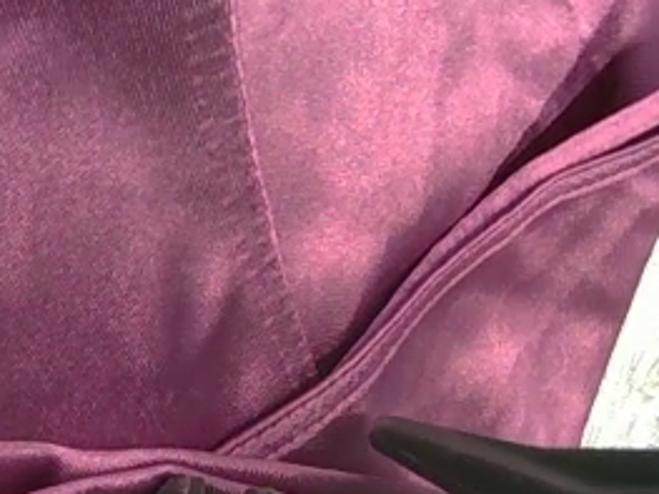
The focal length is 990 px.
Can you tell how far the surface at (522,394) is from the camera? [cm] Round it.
24 cm.
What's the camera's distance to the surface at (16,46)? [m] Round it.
0.12 m.
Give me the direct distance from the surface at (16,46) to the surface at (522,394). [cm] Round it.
16 cm.
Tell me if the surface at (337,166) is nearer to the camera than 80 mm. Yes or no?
No.
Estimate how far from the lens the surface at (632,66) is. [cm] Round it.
27 cm.
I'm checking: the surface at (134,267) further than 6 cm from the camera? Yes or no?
Yes.
